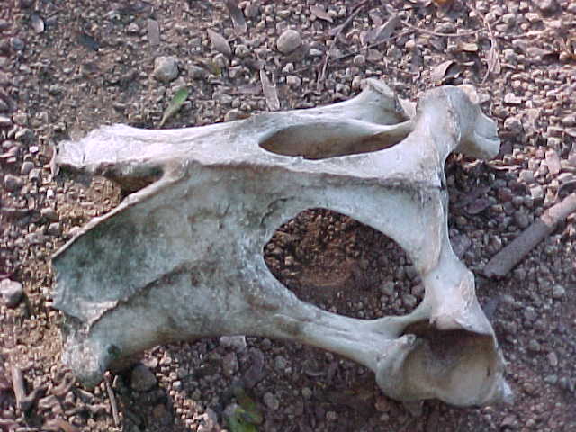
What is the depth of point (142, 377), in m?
2.422
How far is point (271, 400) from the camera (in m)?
2.412
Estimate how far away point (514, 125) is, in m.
2.895
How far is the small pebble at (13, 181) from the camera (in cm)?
276.2
